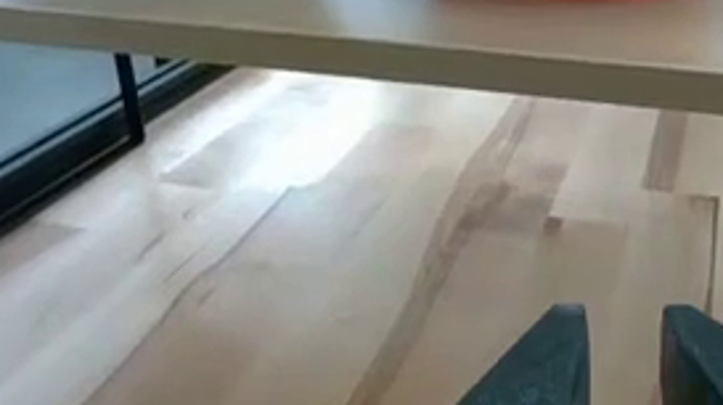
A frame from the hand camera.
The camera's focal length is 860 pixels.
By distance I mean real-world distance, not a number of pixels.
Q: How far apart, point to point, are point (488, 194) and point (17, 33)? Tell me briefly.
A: Just about 24.9 centimeters.
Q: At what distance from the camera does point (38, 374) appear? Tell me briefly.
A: Point (38, 374) sits about 36.7 centimeters away.
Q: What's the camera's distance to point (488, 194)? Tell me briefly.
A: Somewhere near 46.2 centimeters.
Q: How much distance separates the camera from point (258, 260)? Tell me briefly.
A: Its depth is about 42.5 centimeters.
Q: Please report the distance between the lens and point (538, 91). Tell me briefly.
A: Maybe 22.6 centimeters.
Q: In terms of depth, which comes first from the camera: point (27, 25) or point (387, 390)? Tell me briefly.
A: Pretty sure it's point (27, 25).
